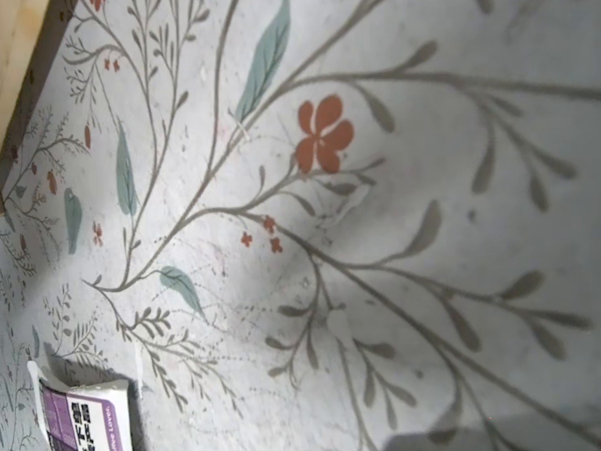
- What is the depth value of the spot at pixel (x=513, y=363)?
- 0.076 m
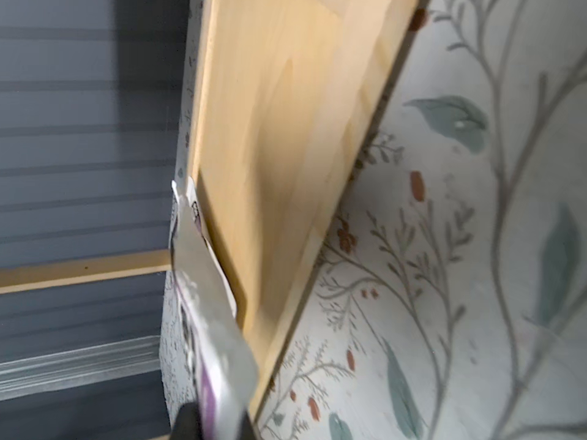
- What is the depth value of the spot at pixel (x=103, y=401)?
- 0.753 m
